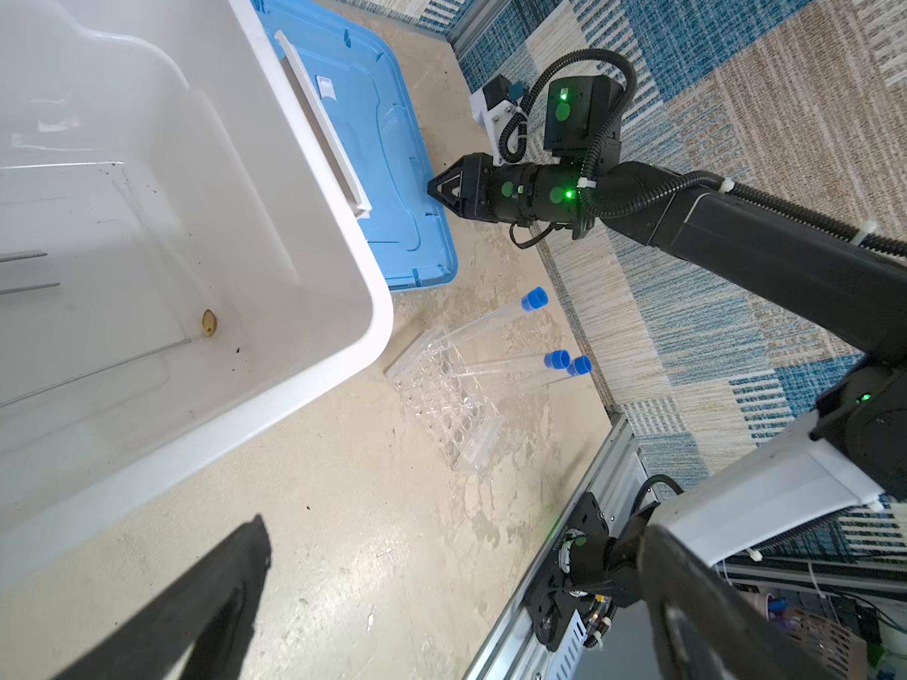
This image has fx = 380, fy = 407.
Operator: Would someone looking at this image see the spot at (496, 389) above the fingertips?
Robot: Yes.
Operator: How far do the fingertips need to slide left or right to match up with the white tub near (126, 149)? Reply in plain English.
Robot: For the white tub near (126, 149): 9.4 in to the left.
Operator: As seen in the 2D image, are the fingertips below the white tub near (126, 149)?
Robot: Yes.
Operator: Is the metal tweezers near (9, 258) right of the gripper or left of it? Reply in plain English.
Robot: I'm going with left.
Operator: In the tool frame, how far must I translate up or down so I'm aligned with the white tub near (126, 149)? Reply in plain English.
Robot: The gripper's vertical error to the white tub near (126, 149), expressed in its own frame, is 2.8 in up.
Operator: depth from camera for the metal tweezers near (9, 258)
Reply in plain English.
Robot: The metal tweezers near (9, 258) sit about 9.3 in away.
